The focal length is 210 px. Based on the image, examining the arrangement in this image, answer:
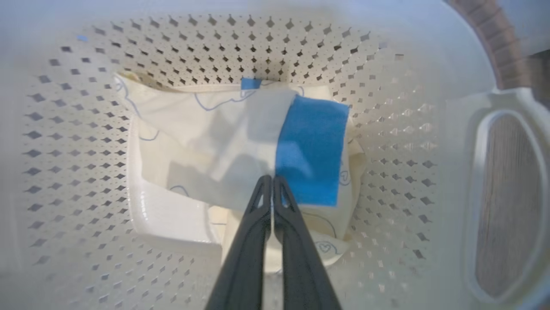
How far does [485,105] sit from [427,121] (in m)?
0.030

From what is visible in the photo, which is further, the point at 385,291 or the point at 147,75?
the point at 147,75

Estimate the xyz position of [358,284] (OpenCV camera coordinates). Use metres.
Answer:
(0.066, 0.105, 0.162)

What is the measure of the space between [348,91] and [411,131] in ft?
0.201

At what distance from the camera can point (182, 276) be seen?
0.639 ft

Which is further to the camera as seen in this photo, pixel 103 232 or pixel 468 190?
pixel 103 232

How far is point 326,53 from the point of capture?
14.8 centimetres

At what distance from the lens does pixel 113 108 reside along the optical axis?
20.5cm

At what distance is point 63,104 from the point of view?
167 mm

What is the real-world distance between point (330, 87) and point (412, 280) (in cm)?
15.5

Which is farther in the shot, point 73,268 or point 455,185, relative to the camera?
point 73,268

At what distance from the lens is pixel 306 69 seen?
6.91 inches

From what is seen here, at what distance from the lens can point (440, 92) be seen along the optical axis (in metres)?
0.111

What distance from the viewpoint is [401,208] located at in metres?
0.147

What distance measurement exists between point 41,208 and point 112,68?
128 millimetres

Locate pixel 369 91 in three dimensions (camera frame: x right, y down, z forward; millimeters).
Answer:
(72, -45, 157)

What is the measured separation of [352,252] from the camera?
181mm
